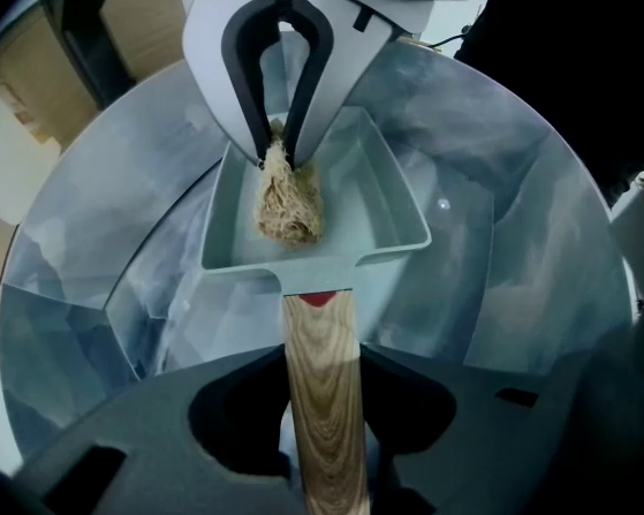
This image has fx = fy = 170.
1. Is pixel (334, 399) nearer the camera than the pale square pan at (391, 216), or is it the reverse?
pixel (334, 399)
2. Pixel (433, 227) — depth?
about 15.1 cm
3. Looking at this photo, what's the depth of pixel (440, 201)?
about 16.4 cm
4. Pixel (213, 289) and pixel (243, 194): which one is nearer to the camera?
pixel (213, 289)
